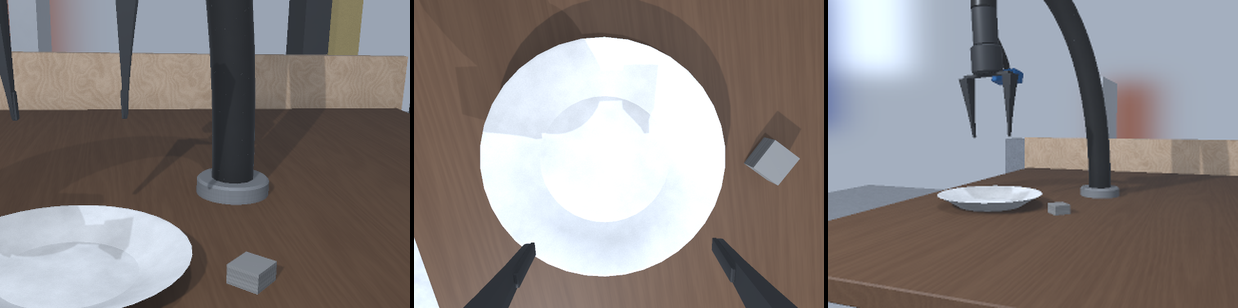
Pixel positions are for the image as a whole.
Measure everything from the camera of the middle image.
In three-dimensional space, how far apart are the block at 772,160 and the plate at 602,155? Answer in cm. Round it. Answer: They're about 16 cm apart.
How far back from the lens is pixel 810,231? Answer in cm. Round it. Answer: It's 29 cm away.
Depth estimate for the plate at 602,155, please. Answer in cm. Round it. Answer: It's roughly 26 cm from the lens.
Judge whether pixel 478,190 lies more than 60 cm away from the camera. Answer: no
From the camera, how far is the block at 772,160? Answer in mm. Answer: Somewhere near 249 mm.
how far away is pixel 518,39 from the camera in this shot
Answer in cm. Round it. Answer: 24 cm, roughly.
